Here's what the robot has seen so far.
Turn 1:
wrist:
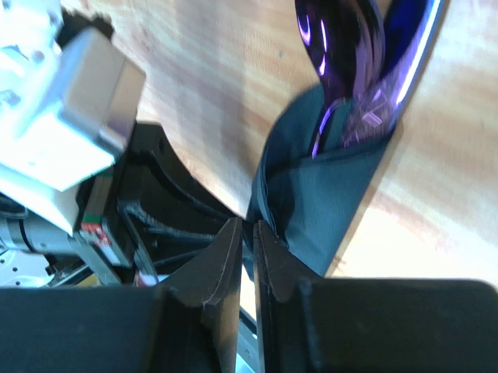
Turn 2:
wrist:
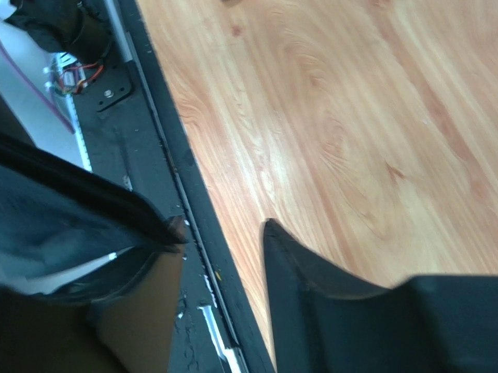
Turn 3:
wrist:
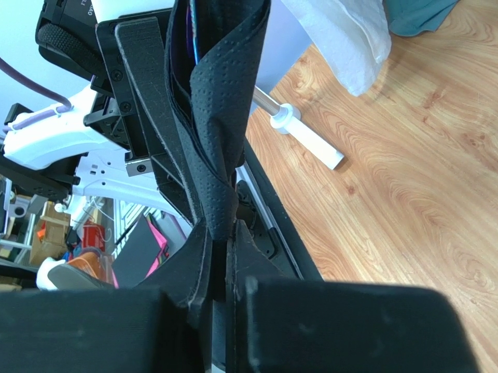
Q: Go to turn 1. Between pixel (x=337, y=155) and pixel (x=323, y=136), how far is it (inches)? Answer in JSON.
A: {"result_in": 0.4}
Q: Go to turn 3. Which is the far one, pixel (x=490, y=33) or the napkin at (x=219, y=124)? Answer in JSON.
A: {"result": "pixel (x=490, y=33)"}
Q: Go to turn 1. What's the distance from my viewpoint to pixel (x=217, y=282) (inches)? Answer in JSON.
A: {"result_in": 3.1}
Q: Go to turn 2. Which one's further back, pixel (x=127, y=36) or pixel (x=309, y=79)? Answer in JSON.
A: {"result": "pixel (x=127, y=36)"}
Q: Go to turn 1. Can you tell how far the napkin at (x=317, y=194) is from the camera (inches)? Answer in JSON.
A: {"result_in": 6.8}
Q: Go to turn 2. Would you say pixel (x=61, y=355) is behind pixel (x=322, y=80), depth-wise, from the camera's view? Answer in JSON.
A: {"result": false}
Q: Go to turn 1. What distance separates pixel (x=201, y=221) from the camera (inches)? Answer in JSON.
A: {"result_in": 7.5}
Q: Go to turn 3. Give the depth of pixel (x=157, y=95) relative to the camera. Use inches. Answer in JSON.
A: {"result_in": 6.4}
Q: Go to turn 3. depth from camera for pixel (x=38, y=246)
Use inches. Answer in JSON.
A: {"result_in": 145.0}
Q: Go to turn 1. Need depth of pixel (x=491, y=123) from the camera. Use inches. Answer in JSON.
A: {"result_in": 4.1}
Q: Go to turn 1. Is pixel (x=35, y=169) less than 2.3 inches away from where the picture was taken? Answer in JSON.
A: {"result": false}
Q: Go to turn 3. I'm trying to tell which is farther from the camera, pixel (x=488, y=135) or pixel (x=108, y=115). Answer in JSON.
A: {"result": "pixel (x=488, y=135)"}
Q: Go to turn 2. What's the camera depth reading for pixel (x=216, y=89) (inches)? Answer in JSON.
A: {"result_in": 17.1}
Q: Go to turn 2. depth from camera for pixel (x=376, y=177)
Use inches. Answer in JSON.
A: {"result_in": 14.5}
